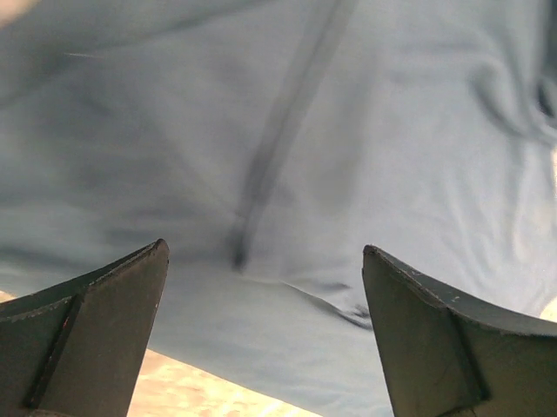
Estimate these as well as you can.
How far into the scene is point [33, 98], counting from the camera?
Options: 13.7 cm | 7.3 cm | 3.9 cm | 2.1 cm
13.7 cm

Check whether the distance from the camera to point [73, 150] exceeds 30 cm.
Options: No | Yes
No

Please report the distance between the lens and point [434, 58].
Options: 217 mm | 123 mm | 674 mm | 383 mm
217 mm

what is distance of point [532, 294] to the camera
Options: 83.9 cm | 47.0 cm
47.0 cm

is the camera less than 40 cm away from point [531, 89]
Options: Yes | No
Yes

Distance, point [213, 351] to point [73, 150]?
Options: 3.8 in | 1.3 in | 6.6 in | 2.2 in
6.6 in

